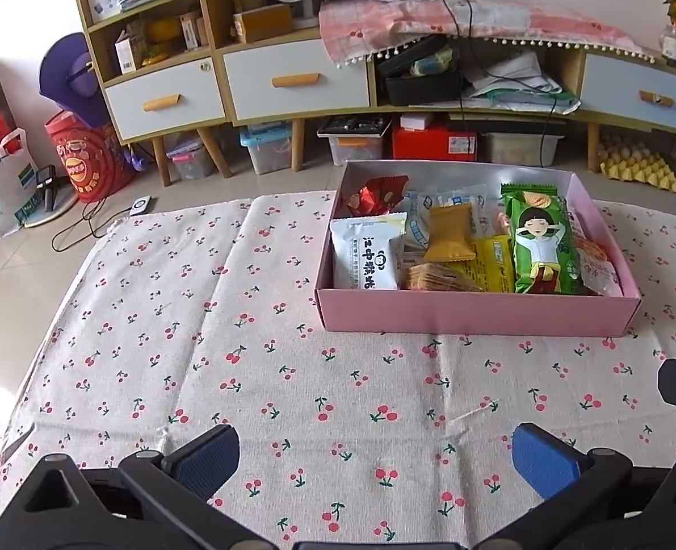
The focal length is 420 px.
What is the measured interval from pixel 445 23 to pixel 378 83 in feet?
0.773

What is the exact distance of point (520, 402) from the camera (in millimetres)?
260

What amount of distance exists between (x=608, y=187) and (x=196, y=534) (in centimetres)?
125.7

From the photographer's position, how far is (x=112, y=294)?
0.398 meters

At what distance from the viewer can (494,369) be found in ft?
0.928

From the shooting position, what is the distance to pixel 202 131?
112.8 centimetres

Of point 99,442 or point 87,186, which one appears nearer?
point 99,442

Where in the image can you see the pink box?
(469, 315)

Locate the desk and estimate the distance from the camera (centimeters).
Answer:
(151, 340), 34.3 centimeters

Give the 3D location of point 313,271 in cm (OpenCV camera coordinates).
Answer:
(-2.2, -0.3, 37.9)

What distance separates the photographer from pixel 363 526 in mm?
211

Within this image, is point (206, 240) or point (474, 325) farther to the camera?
point (206, 240)

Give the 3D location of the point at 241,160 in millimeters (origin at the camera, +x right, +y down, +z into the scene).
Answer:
(-301, -359, 1262)

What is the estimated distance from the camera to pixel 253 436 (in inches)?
10.43

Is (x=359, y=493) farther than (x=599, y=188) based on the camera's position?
No

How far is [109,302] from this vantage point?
1.279ft

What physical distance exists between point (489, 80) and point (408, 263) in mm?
856

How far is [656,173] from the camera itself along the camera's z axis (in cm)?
99.3

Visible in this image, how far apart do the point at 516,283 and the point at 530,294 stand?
0.025 metres
